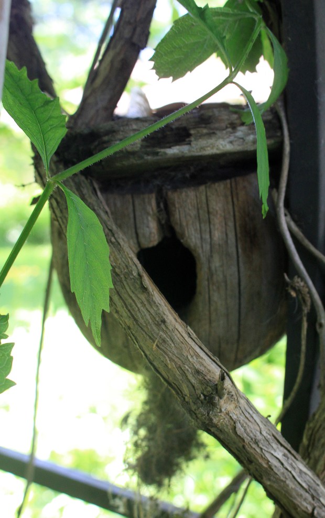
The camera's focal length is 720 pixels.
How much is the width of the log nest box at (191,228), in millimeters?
181 mm
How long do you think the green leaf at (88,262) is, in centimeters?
9.4 cm
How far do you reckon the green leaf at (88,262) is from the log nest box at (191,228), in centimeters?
13.7 cm
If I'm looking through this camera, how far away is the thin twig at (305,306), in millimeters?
533 mm
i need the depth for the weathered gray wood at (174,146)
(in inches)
20.5 in
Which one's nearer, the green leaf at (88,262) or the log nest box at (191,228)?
the green leaf
